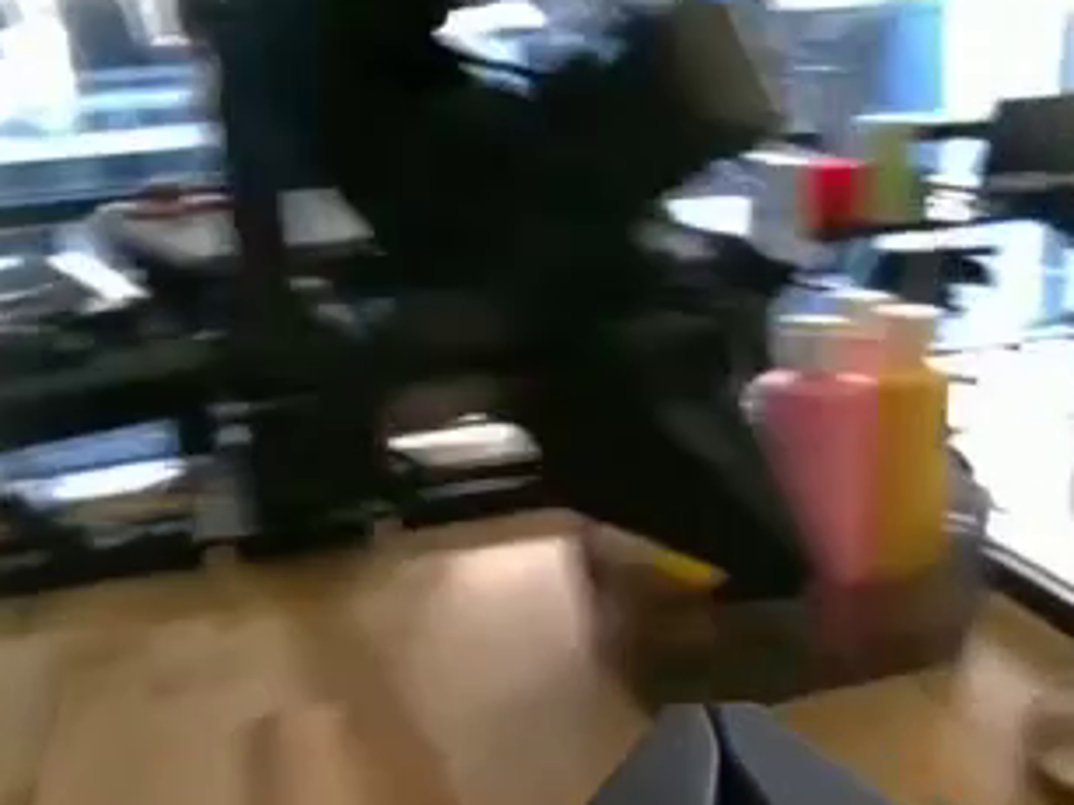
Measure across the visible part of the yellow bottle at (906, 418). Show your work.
Actual size ≈ 12.7 cm
Opposite edges: (901, 305), (913, 571)
Size in pixels = √((913 - 901)² + (571 - 305)²) = 266 px
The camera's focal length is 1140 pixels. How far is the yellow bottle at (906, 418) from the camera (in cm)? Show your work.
Depth = focal length · actual size / size in pixels = 1140 · 12.7 / 266 = 54.4 cm
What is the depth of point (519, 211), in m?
0.28
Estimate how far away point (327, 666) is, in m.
0.60
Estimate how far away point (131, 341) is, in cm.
106.2
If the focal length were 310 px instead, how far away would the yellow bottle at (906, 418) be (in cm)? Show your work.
Depth = focal length · actual size / size in pixels = 310 · 12.7 / 266 = 14.8 cm
